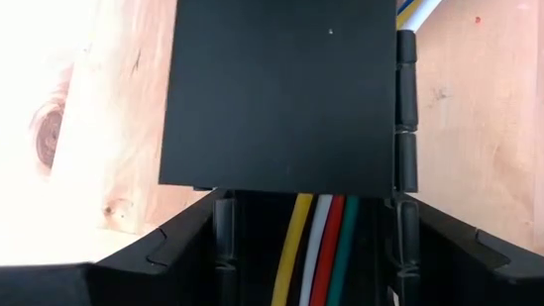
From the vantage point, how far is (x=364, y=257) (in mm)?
100

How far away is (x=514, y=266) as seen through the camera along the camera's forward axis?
0.188 ft

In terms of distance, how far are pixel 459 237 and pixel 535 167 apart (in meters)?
0.061

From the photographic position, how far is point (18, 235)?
131mm

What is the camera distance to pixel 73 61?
0.458 ft

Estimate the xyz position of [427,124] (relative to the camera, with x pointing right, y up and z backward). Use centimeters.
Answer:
(5.5, 1.0, -11.2)

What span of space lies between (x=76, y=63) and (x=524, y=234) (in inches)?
7.21

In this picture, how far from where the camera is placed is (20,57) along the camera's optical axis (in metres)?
0.144

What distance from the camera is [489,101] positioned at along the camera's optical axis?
111 millimetres

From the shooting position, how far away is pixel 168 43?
134 mm

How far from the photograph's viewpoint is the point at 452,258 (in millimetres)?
68

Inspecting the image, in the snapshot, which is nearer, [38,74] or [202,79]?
[202,79]

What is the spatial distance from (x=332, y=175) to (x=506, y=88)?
0.087 meters

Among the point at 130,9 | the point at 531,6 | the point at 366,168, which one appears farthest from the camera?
the point at 130,9

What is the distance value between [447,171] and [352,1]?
70 mm

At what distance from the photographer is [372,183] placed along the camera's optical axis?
67mm

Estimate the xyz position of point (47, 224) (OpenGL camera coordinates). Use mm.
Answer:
(-90, -29, -130)

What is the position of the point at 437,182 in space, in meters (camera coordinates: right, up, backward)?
(0.057, -0.010, -0.109)

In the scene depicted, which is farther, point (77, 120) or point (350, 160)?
point (77, 120)

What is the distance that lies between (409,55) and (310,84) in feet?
0.082

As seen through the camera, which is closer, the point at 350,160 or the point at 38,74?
the point at 350,160

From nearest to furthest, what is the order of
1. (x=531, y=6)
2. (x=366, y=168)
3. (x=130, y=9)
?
(x=366, y=168), (x=531, y=6), (x=130, y=9)
